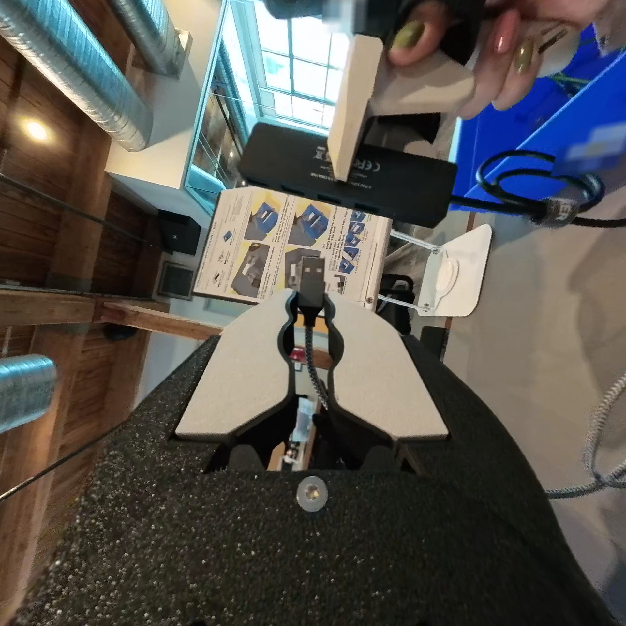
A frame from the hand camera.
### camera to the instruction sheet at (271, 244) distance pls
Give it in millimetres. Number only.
592

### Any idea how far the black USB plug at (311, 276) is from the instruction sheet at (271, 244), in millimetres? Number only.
491

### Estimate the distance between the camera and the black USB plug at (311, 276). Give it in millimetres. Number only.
130

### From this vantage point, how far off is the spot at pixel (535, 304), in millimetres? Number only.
336

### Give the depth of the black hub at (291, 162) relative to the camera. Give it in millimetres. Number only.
135

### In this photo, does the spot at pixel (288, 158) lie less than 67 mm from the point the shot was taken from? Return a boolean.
False

